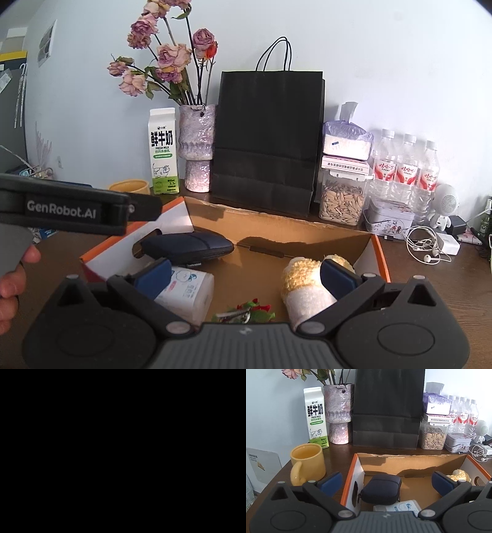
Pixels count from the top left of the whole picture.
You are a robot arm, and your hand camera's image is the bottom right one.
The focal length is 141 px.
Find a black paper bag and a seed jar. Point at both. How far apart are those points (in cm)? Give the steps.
Black paper bag: at (388, 406), depth ≈ 51.2 cm
Seed jar: at (433, 434), depth ≈ 53.9 cm
Offset in the image plane ≈ 20.7 cm
Depth offset = 53.9 - 51.2 = 2.7 cm
Straight-line distance = sqrt(offset in the image plane^2 + depth offset^2) = sqrt(20.7^2 + 2.7^2) = 20.9 cm
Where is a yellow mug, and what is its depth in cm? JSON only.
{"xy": [309, 463], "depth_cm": 30.9}
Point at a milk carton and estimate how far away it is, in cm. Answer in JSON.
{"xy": [316, 417], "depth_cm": 46.5}
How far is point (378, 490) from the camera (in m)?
0.253
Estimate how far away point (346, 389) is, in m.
0.482
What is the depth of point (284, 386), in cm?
56.2
